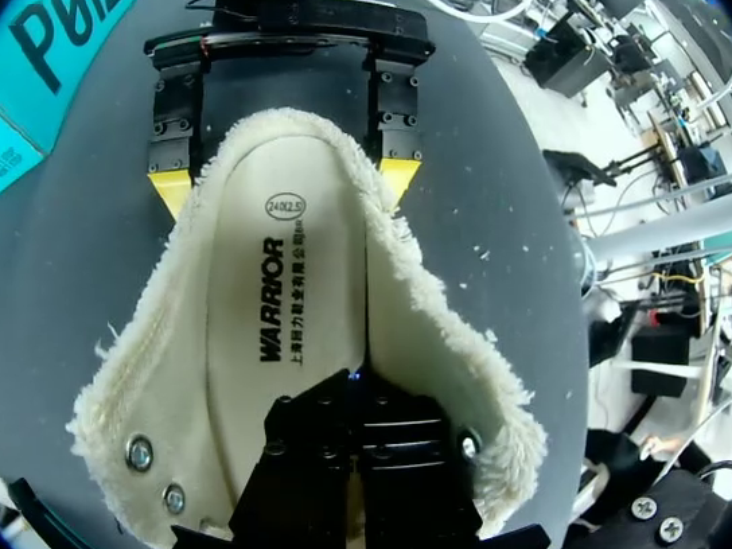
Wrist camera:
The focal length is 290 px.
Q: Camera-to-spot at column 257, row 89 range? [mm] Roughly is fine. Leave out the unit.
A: 145
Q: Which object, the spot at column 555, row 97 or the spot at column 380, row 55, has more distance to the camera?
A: spot at column 555, row 97
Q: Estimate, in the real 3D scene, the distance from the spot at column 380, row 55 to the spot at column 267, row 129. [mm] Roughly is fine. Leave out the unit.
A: 61
